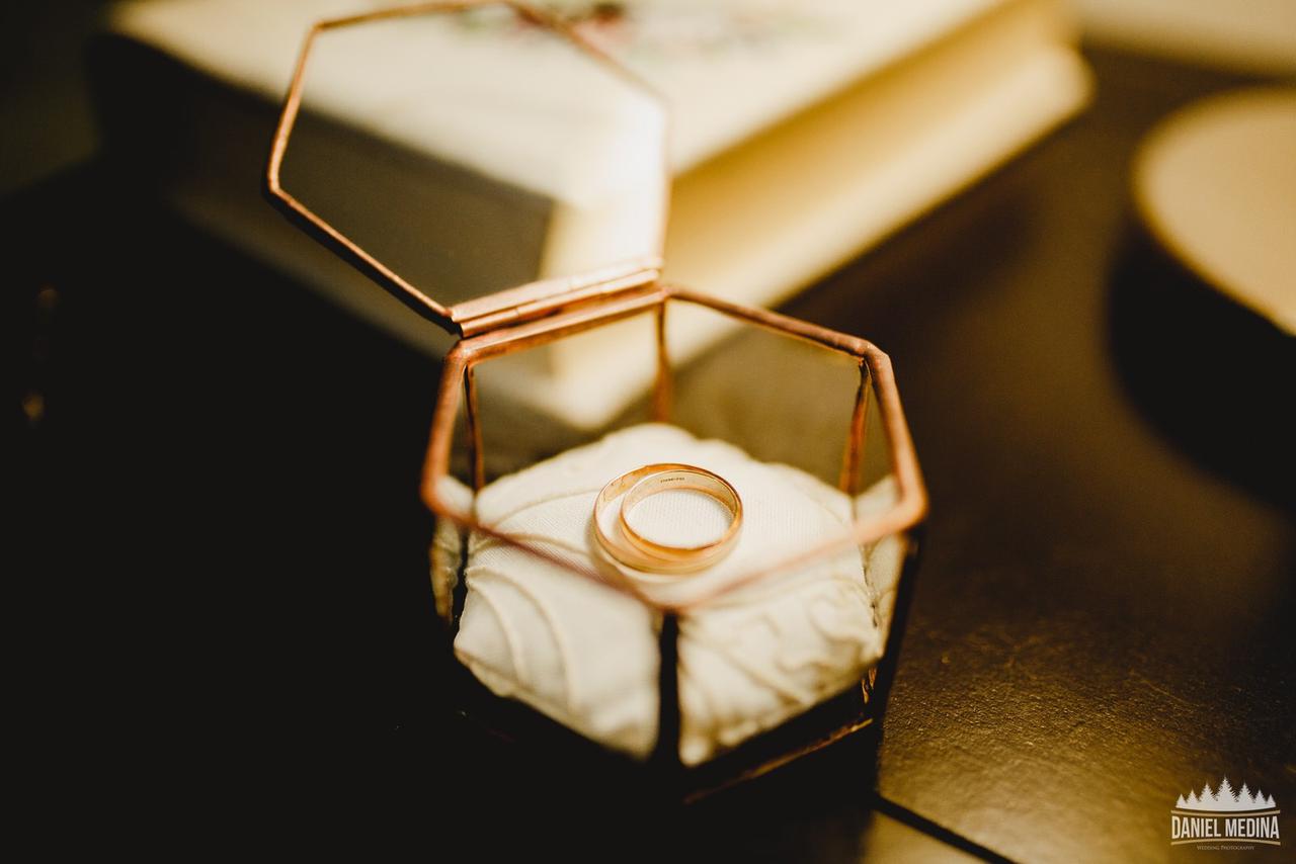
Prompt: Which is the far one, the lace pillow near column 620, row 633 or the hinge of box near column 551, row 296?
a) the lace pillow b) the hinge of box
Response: b

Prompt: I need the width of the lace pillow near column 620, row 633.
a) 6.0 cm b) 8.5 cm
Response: a

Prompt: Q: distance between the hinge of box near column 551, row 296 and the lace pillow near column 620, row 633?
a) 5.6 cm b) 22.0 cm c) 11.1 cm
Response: a

